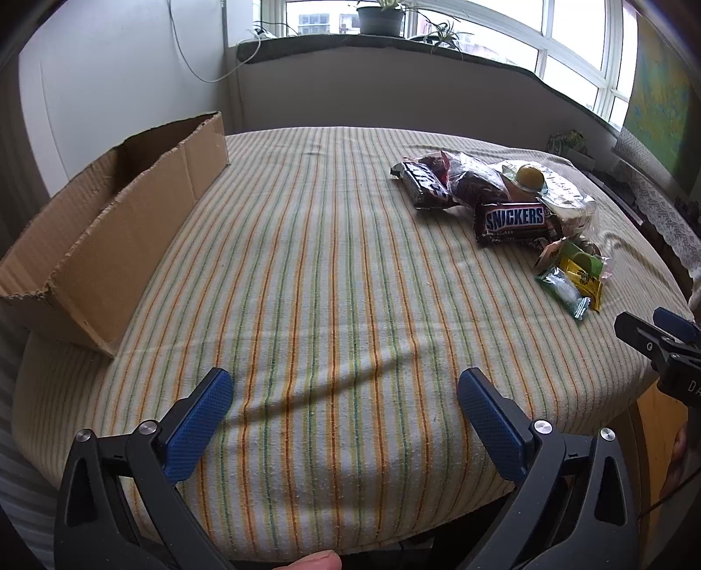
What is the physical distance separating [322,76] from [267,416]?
2.583 feet

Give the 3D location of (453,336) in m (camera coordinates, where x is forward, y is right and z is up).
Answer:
(0.124, 0.053, -0.022)

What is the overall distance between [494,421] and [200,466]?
0.112 meters

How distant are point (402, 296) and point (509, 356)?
0.066 meters

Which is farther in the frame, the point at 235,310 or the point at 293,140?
the point at 293,140

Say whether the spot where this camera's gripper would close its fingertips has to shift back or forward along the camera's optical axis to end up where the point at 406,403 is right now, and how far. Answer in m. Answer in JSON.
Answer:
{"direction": "back", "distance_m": 0.027}

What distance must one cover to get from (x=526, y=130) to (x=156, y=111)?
1039mm

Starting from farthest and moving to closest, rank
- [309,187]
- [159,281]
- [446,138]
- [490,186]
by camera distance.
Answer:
[446,138]
[309,187]
[490,186]
[159,281]

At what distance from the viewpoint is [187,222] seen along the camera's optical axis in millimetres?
183

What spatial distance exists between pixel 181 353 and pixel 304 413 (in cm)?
6.8

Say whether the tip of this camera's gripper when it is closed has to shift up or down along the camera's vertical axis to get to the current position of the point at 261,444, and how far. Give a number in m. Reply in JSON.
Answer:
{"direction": "down", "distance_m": 0.025}

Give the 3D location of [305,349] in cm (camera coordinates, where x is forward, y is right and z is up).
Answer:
(11.8, -1.8, -2.6)

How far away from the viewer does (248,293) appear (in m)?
0.138

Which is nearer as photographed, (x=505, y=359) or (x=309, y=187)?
(x=505, y=359)

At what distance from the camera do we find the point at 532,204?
162mm

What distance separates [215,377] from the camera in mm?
94

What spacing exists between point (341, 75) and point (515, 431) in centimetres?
80.5

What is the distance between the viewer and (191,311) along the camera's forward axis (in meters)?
0.129

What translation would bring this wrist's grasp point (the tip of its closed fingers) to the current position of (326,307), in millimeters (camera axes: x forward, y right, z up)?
(3, -9, 27)

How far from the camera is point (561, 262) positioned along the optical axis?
6.18 inches

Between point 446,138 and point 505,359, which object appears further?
point 446,138

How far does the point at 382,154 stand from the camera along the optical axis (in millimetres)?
273

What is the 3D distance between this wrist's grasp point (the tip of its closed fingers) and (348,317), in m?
0.023

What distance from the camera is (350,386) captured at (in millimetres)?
108

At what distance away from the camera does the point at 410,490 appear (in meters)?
0.084

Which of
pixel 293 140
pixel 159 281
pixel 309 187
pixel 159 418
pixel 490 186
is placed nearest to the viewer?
pixel 159 418

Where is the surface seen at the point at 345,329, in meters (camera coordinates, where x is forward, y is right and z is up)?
(0.126, 0.000, -0.017)
